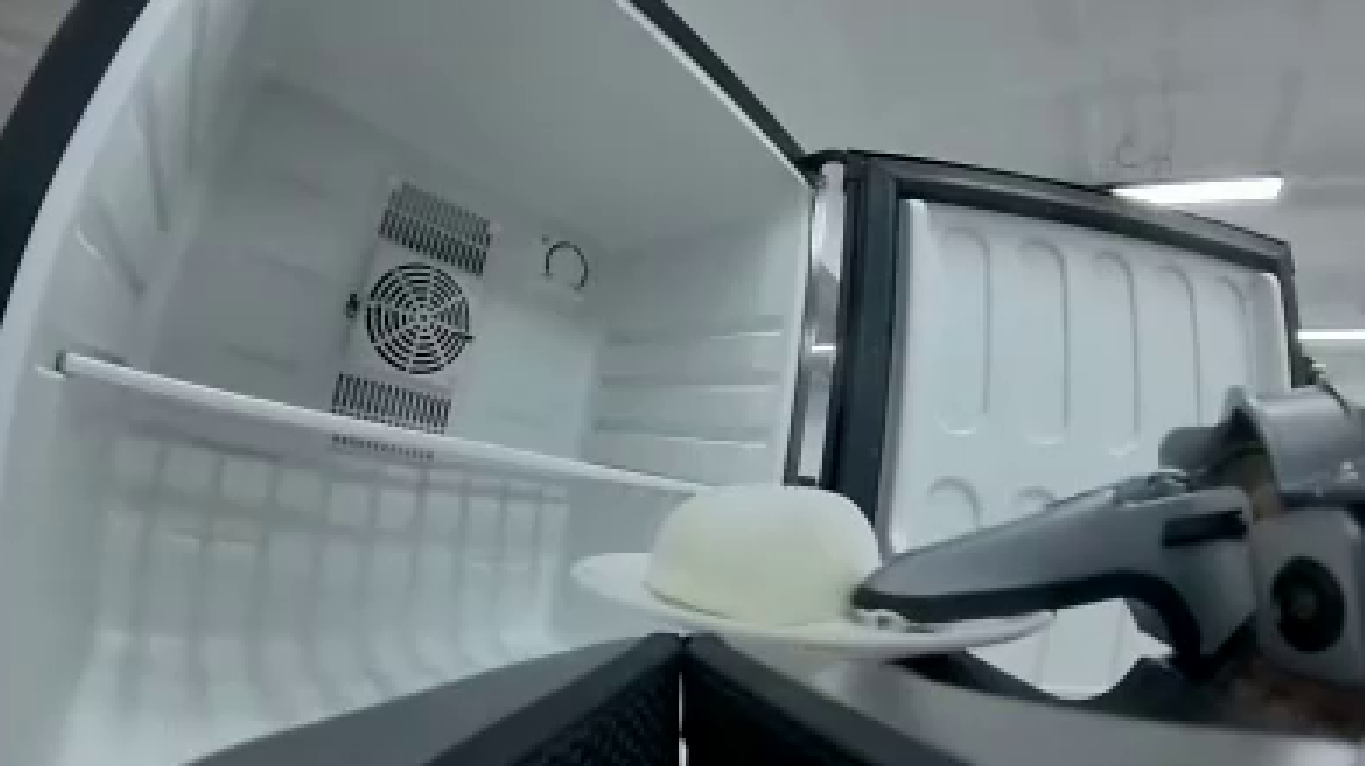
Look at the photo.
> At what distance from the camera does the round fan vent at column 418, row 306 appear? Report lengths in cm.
Around 35.6 centimetres.
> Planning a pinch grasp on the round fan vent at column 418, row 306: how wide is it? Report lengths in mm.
Around 76 millimetres.
